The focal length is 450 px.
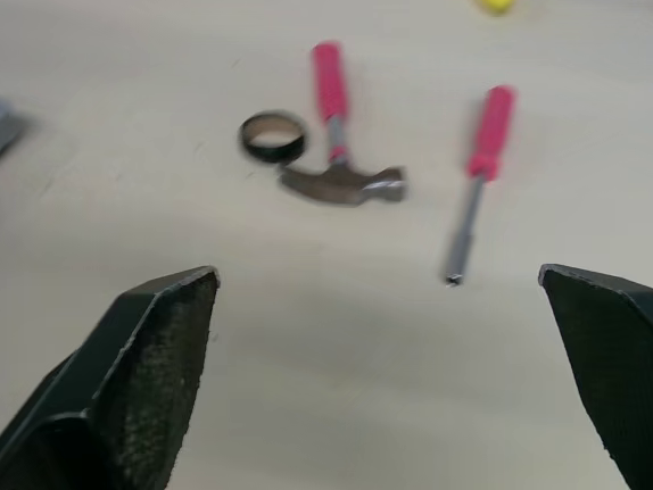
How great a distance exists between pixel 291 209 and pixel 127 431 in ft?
0.615

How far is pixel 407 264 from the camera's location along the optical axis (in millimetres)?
221

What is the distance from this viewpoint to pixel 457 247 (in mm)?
229

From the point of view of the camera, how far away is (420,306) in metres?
0.202

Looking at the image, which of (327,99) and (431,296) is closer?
(431,296)

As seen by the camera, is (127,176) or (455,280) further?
(127,176)

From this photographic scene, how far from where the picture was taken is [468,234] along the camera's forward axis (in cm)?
23.5

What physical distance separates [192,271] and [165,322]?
2.4 centimetres

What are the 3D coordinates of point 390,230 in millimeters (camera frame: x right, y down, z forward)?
(34, -8, 235)

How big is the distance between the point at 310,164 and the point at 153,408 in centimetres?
21.3

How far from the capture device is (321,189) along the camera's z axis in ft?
0.817

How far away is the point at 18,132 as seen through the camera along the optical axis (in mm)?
270

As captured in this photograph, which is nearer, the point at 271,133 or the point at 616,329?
the point at 616,329

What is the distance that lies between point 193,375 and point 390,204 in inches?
7.11

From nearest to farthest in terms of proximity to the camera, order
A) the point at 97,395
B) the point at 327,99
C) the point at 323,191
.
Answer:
the point at 97,395 < the point at 323,191 < the point at 327,99

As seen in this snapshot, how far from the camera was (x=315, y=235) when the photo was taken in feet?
0.758

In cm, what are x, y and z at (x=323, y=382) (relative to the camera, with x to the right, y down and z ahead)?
(-0.1, 5.0, 16.3)

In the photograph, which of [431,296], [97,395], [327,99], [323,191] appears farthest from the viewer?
[327,99]

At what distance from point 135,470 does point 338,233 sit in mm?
178

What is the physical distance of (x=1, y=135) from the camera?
0.864ft

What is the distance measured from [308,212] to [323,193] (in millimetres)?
15

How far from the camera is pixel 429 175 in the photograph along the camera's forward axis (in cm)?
26.1

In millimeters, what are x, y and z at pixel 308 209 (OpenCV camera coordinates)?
(-10, -19, 243)
